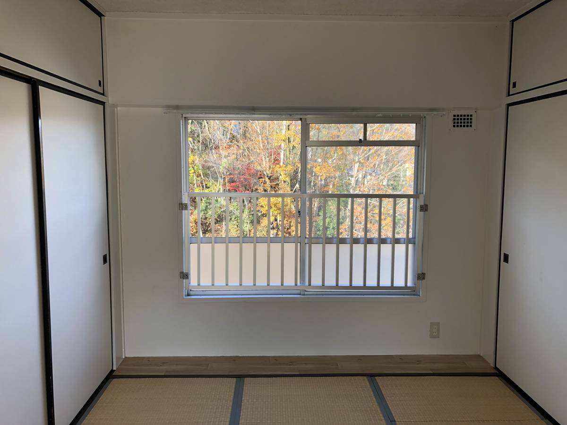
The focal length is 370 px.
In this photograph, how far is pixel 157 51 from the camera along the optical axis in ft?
8.93

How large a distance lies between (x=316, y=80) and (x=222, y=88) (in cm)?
71

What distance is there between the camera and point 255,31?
2727 mm

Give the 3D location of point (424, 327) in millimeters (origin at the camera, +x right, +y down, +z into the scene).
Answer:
(1163, 955, 3062)

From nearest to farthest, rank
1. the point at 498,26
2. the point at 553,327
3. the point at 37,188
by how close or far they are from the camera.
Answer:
the point at 37,188
the point at 553,327
the point at 498,26

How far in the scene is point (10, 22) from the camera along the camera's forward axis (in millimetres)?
1695

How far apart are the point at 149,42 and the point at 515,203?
115 inches

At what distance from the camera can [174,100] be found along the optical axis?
109 inches

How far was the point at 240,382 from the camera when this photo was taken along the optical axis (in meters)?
2.69

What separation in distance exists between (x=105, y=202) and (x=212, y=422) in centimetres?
167

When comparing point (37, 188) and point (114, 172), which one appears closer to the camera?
point (37, 188)

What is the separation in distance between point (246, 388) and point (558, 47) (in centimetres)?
300

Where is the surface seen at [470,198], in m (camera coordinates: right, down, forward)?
(1.50, -0.12, 2.97)

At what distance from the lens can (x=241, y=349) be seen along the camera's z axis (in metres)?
3.04

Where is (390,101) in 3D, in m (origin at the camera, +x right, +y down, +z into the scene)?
(0.81, -0.84, 2.80)

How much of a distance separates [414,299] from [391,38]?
6.72 ft

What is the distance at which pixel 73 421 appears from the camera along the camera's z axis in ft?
7.42

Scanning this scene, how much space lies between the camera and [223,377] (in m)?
2.75

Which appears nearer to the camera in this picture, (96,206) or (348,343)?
(96,206)

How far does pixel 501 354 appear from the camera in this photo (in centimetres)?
283

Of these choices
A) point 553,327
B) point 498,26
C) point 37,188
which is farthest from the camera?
point 498,26

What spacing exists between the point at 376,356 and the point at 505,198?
160 centimetres

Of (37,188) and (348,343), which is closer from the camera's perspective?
(37,188)
